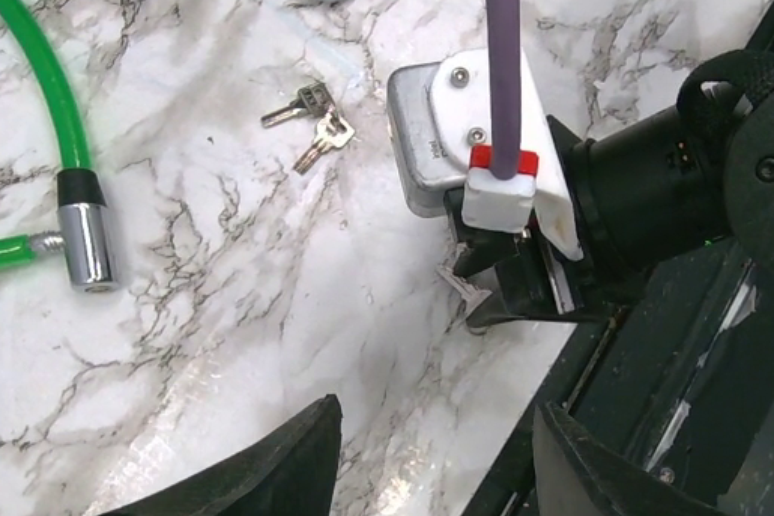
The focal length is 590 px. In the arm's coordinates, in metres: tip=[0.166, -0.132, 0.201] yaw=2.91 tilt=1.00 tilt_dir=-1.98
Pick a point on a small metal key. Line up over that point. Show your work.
Small metal key: pixel (332, 131)
Spot straight below the gripper: (365, 409)
Offset right in the image ≈ -0.021 m
Offset up in the image ≈ 0.156 m
Image right, in the arm's axes = (cos(yaw), sin(yaw)) = (cos(2.91), sin(2.91)) = (-0.973, 0.230)
Image up, in the arm's axes = (-sin(yaw), cos(yaw)) = (-0.230, -0.973)
Move = offset right × image right + offset up × image up = -0.021 × (-0.973, 0.230) + 0.156 × (-0.230, -0.973) = (-0.015, -0.157) m
New position = tip + move = (0.166, -0.132) + (-0.015, -0.157) = (0.151, -0.289) m
Length of the move = √((-0.015)² + (-0.157)²) = 0.158 m
Already lined up (within 0.02 m)? 0.158 ≥ 0.02, so no
